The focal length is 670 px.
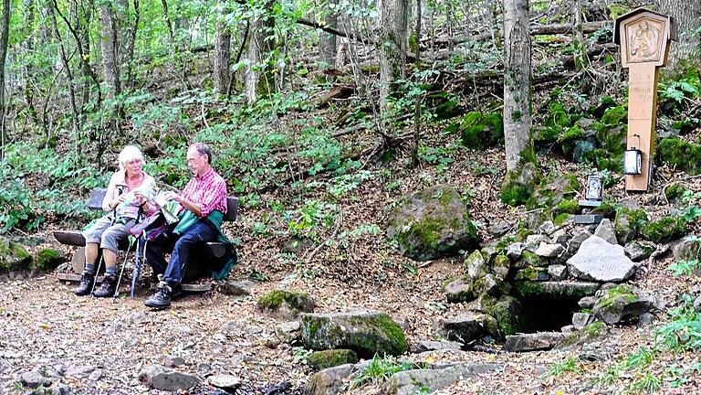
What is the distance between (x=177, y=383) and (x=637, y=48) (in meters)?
6.43

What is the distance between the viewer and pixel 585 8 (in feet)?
43.6

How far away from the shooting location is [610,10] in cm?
1320

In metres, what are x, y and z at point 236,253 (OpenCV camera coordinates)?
(-1.28, 0.63, 7.50)

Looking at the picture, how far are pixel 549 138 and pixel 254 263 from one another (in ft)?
15.9

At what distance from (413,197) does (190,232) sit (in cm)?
307

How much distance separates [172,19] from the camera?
1347 centimetres

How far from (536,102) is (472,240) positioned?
4.27m

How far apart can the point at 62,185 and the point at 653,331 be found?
26.3 ft

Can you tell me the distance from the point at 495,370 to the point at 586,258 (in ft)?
8.82

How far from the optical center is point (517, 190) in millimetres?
8672

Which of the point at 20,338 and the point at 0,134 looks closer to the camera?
the point at 20,338

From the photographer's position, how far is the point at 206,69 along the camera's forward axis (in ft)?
57.3

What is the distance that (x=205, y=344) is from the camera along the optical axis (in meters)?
5.20

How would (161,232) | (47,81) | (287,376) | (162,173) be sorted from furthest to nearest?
(47,81), (162,173), (161,232), (287,376)

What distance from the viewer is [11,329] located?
5238 millimetres

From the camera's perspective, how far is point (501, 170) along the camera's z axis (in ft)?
31.2

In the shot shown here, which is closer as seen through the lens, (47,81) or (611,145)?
(611,145)

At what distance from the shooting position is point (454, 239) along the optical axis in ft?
25.6

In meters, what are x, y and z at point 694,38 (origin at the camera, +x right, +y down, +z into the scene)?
(5.26, -2.43, 10.20)

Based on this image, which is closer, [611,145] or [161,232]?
[161,232]

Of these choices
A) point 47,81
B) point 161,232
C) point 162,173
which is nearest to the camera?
point 161,232

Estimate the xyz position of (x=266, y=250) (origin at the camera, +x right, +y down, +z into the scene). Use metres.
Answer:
(-0.99, 0.63, 7.91)
